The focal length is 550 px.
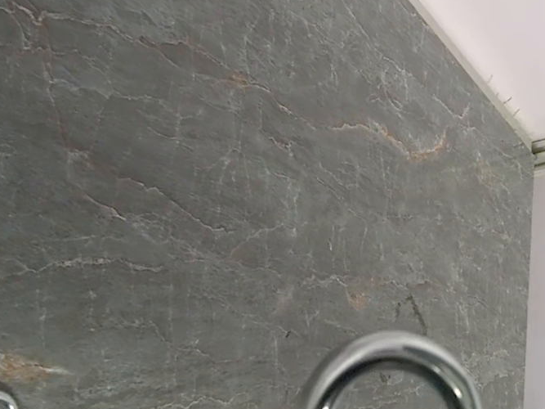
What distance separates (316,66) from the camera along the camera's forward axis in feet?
1.48

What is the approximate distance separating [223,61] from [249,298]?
150 millimetres

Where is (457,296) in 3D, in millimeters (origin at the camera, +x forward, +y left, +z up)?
(535, -191, -88)

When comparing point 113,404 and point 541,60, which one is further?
point 541,60

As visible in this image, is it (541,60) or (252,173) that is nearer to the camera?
(252,173)

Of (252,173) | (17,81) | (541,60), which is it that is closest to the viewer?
(17,81)

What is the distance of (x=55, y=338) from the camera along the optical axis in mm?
295

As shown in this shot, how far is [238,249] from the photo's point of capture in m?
0.37

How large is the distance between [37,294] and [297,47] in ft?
0.82

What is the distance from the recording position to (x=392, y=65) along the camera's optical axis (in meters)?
0.52

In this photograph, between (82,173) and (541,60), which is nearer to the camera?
(82,173)

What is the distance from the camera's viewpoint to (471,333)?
0.54 metres

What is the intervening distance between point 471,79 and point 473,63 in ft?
0.09

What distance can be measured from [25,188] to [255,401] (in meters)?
0.18

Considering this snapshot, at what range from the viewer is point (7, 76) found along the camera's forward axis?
30.1 centimetres

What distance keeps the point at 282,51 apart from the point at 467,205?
27.6 centimetres

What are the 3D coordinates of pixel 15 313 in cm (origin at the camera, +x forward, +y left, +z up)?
(28.6, 11.6, -4.8)

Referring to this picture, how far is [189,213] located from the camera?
13.87 inches

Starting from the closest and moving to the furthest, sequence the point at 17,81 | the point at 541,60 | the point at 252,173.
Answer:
the point at 17,81 < the point at 252,173 < the point at 541,60

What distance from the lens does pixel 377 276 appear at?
45.9 centimetres

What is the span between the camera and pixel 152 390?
319mm

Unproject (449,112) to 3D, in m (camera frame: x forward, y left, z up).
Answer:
(0.579, -0.197, 0.094)

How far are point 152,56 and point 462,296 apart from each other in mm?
367
